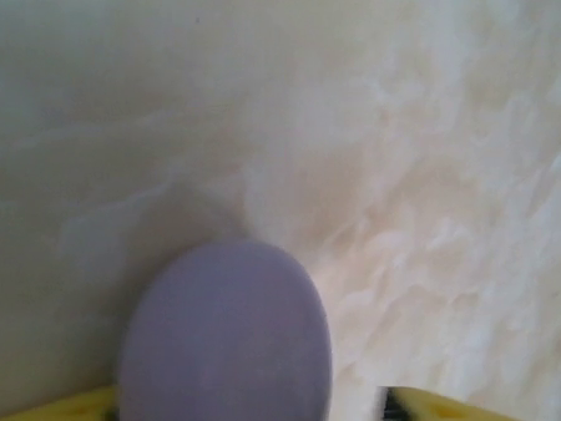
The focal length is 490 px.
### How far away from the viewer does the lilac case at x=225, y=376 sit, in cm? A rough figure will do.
The lilac case at x=225, y=376 appears at a camera distance of 7 cm.

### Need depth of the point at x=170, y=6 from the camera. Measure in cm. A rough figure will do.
The depth of the point at x=170, y=6 is 8 cm.

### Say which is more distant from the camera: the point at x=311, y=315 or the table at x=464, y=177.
Between the point at x=311, y=315 and the table at x=464, y=177, the greater distance from the camera belongs to the table at x=464, y=177.

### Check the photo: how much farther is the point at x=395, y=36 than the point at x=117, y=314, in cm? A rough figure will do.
The depth offset of the point at x=395, y=36 relative to the point at x=117, y=314 is 4 cm.

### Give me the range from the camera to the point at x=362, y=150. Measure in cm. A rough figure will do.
Measured from the camera, the point at x=362, y=150 is 12 cm away.

